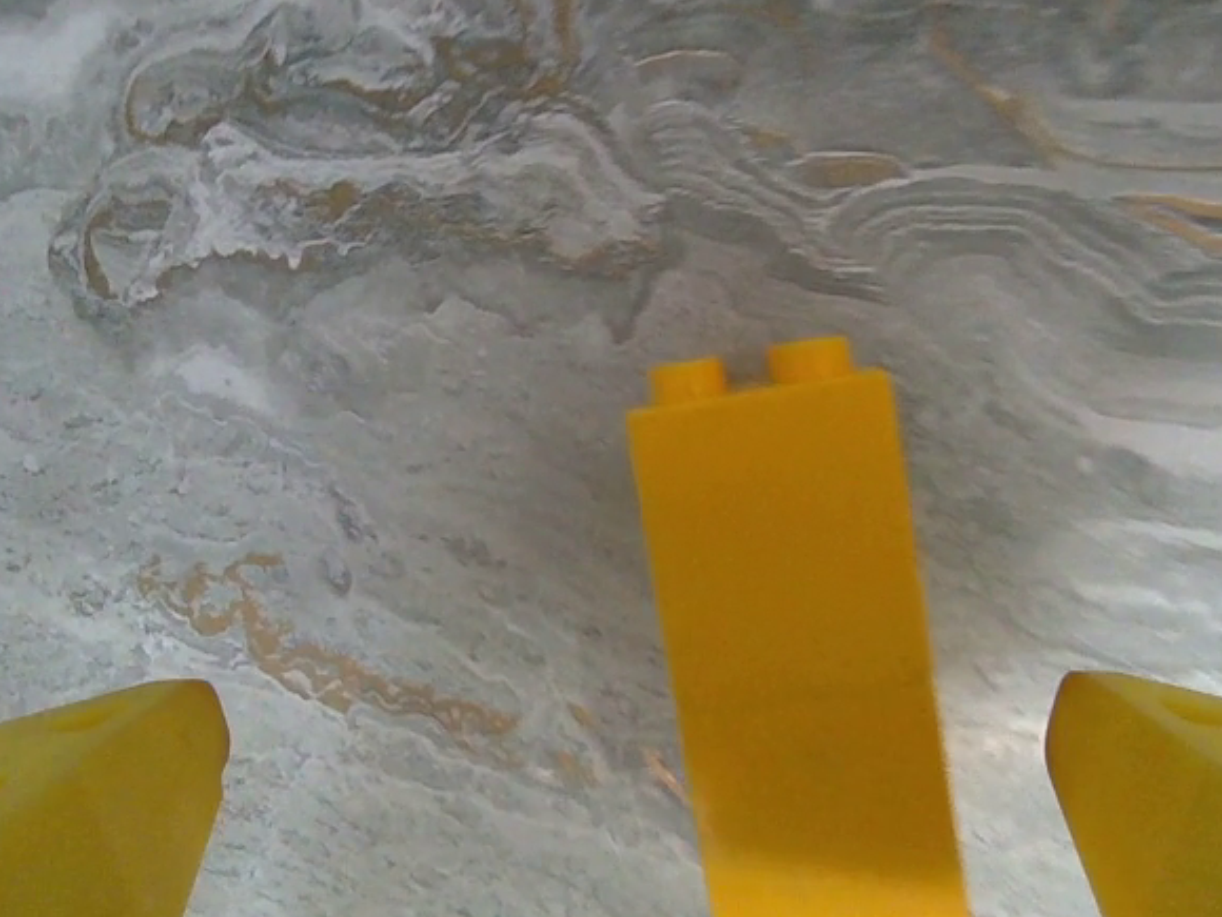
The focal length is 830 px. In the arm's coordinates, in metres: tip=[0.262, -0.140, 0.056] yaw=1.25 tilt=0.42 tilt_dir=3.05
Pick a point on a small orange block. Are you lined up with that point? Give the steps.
Small orange block: pixel (789, 625)
Spot straight below the gripper: (657, 621)
Offset right in the picture ≈ 0.018 m
Offset up in the picture ≈ 0.008 m
Picture right, in the arm's axes = (cos(yaw), sin(yaw)) = (cos(1.25), sin(1.25)) = (0.315, 0.949)
Picture up, in the arm's axes = (-sin(yaw), cos(yaw)) = (-0.949, 0.315)
Move = offset right * picture right + offset up * picture up = 0.018 * (0.315, 0.949) + 0.008 * (-0.949, 0.315) = (-0.002, 0.020) m
New position = tip + move = (0.262, -0.140) + (-0.002, 0.020) = (0.260, -0.120) m
Distance to move = sqrt((-0.002)^2 + 0.020^2) = 0.02010 m
Lined up (within 0.02 m)? 0.02010 >= 0.02, so no
